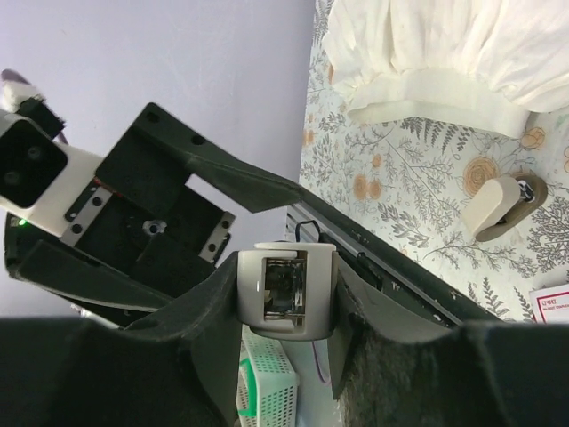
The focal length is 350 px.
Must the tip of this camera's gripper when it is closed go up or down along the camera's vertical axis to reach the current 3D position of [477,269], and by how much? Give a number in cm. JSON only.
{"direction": "down", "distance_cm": 3.1}

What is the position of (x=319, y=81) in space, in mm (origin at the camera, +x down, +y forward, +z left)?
(-257, 656, -60)

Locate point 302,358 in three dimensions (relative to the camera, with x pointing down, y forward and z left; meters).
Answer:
(0.312, 0.770, -0.033)

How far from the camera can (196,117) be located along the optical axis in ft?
2.346

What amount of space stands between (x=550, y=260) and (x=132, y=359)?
309 mm

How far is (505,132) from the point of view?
274mm

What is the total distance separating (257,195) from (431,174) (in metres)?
0.244

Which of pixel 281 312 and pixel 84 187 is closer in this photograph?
pixel 281 312

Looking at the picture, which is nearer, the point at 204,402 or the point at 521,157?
the point at 204,402

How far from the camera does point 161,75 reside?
67.1 cm

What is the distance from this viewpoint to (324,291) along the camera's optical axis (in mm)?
111

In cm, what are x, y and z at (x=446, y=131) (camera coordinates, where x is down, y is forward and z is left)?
(-8.9, 35.7, -16.4)

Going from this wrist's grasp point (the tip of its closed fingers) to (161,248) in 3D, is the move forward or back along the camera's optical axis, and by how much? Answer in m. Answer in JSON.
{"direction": "forward", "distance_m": 0.059}

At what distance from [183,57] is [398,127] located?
46.3 centimetres

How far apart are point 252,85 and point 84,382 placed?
754 millimetres

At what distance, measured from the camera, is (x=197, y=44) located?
2.209ft

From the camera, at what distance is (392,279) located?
0.453 meters

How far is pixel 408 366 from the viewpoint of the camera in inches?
1.90

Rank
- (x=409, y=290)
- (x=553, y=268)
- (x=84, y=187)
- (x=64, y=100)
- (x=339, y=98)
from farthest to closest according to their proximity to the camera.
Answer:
(x=64, y=100)
(x=339, y=98)
(x=409, y=290)
(x=553, y=268)
(x=84, y=187)

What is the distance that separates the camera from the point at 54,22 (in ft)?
1.949

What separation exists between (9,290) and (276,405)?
613mm

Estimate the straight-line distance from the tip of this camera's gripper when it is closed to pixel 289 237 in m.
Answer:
0.694

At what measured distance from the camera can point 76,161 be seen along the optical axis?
0.638 ft

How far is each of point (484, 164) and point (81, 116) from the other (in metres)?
0.675

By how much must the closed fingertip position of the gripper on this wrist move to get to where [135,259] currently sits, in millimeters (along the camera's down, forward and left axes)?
(6, 54, 88)

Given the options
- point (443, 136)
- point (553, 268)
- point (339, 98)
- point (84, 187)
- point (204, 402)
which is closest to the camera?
point (204, 402)
